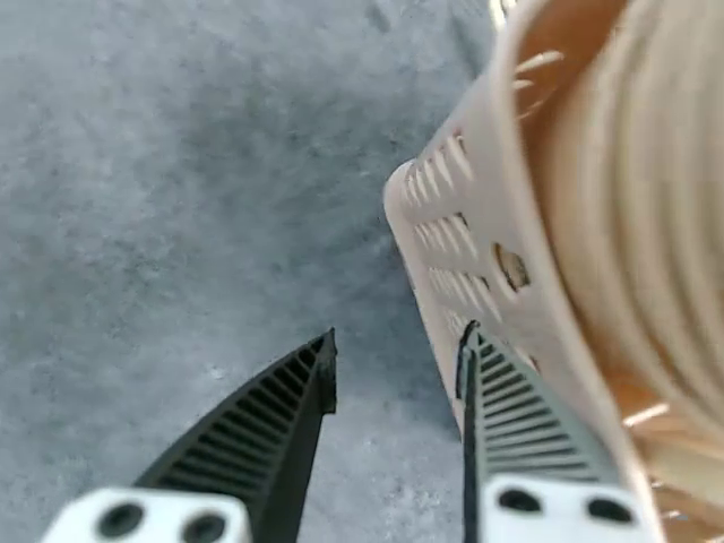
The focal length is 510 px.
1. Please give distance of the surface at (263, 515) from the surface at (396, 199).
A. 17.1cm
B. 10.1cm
A
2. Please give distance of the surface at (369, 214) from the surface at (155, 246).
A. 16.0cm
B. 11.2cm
B
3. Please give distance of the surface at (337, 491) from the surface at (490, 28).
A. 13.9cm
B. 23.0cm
B
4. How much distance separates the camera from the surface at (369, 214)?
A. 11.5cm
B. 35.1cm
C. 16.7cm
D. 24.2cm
D
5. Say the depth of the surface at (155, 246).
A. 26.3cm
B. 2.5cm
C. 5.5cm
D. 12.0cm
A
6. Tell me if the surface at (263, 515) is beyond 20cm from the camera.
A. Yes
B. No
B
